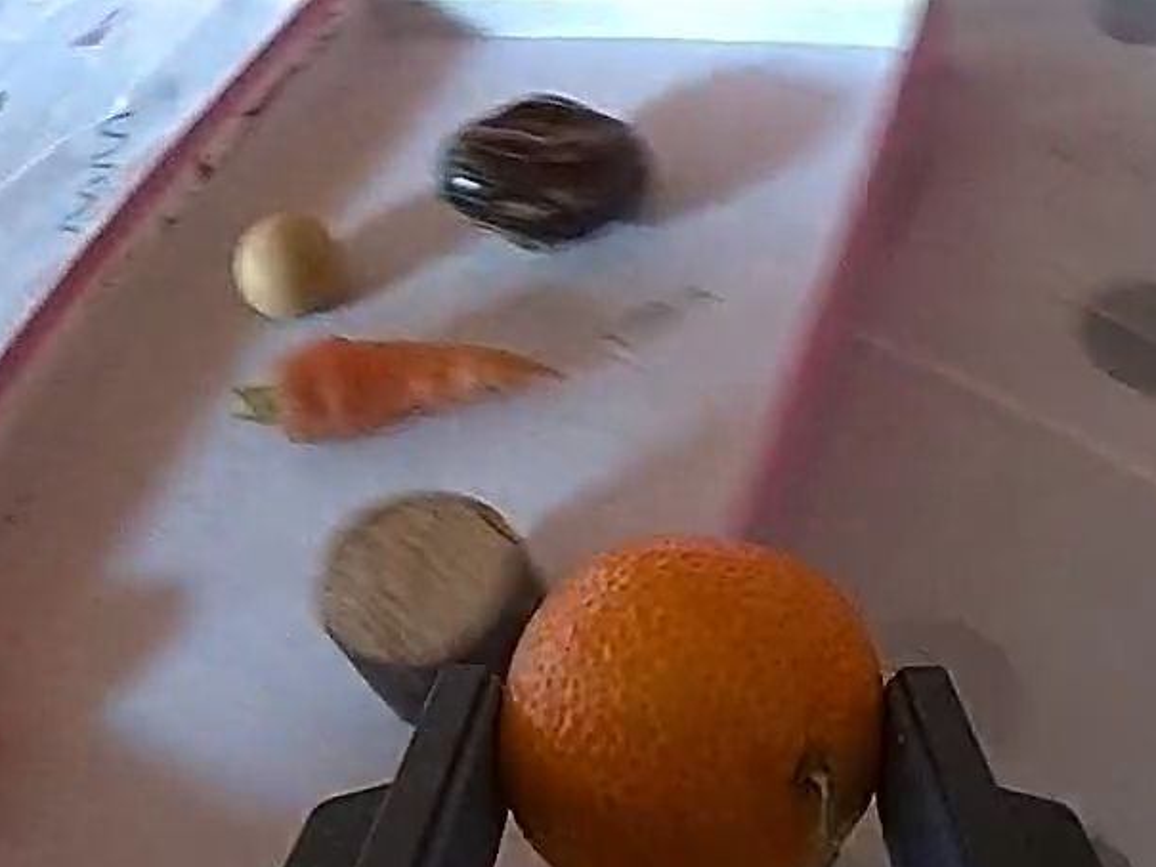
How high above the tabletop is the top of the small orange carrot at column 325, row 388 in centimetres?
2.3
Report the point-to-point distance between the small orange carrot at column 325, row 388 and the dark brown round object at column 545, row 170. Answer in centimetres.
6.6
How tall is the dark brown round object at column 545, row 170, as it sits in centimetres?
3.2
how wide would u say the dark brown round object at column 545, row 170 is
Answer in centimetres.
4.3
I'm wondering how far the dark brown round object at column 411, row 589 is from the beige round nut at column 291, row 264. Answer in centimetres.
10.7
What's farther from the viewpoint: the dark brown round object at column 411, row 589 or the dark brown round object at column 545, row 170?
dark brown round object at column 545, row 170
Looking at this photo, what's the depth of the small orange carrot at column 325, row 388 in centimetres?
23.3
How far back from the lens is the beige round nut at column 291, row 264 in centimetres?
26.1
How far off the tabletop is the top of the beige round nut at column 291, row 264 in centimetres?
2.6
